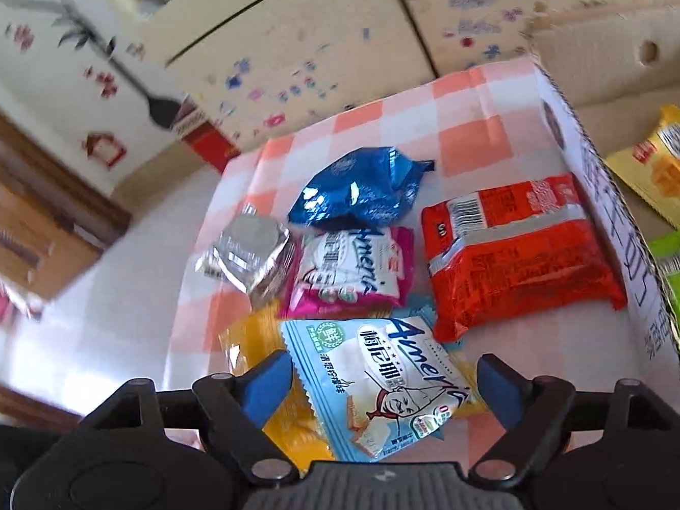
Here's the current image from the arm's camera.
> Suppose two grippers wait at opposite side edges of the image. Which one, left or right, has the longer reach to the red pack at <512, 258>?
left
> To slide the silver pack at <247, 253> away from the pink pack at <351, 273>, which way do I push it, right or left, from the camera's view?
left
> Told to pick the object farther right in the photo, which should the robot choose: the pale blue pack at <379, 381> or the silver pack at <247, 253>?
the pale blue pack
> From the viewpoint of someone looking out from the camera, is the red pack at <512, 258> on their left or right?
right
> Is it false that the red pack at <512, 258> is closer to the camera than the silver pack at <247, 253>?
no
